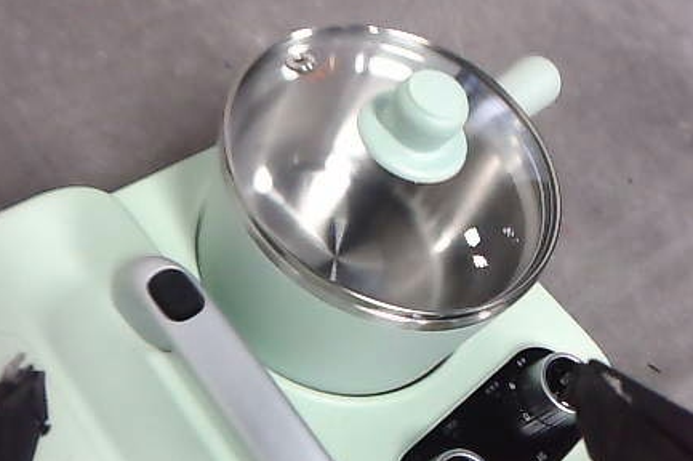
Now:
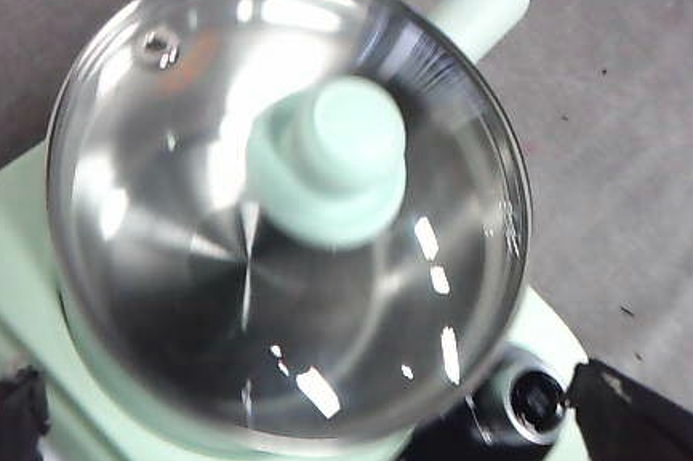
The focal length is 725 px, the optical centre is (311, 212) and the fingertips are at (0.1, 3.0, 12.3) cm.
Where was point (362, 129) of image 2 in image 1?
[440, 97]
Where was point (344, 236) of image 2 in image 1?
[423, 174]
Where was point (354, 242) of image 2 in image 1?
[429, 180]
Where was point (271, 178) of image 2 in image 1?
[375, 134]
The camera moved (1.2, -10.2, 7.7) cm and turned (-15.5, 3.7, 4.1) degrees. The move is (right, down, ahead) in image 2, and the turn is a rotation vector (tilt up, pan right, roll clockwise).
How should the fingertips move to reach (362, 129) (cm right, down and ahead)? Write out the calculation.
In image 1: (440, 97)
Lens distortion: small
With the camera's turn undone = (440, 97) rotated by (15.5, -3.7, -4.1) degrees = (384, -125)
Shift in y = -125 - 129 = -254 px
Pixels from centre = -125 - 212 = -337 px
Depth = (focal length * move down - pixels from centre * move ahead) / shift = (725 * (-10.2) - (-337) * 7.7) / (-254) = (-7395 - (-2594.9)) / (-254) = -4800.1 / (-254) = 18.9 cm
Right of the camera = (x - centre x) * depth / focal length = (362 - 311) * 18.9 / 725 = 1.3 cm
Down from the camera = (y - centre y) * depth / focal length = (129 - 212) * 18.9 / 725 = -2.2 cm
From the fingertips = (right, down, depth) - fingertips = (1.3, -2.2, 18.9) - (0.1, 3.0, 12.3) = (1.2, -5.2, 6.6) cm
If I closed now, would that point be between the fingertips? no
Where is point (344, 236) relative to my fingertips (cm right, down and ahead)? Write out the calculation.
In image 1: (423, 174)
Lens distortion: small
With the camera's turn undone = (423, 174) rotated by (15.5, -3.7, -4.1) degrees = (370, -36)
Shift in y = -36 - 236 = -272 px
Pixels from centre = -36 - 212 = -248 px
Depth = (focal length * move down - pixels from centre * move ahead) / shift = (725 * (-10.2) - (-248) * 7.7) / (-272) = (-7395 - (-1909.6)) / (-272) = -5485.4 / (-272) = 20.2 cm
Right of the camera = (x - centre x) * depth / focal length = (344 - 311) * 20.2 / 725 = 0.9 cm
Down from the camera = (y - centre y) * depth / focal length = (236 - 212) * 20.2 / 725 = 0.7 cm
From the fingertips = (right, down, depth) - fingertips = (0.9, 0.7, 20.2) - (0.1, 3.0, 12.3) = (0.8, -2.3, 7.9) cm
If I closed now, would that point be between the fingertips? no
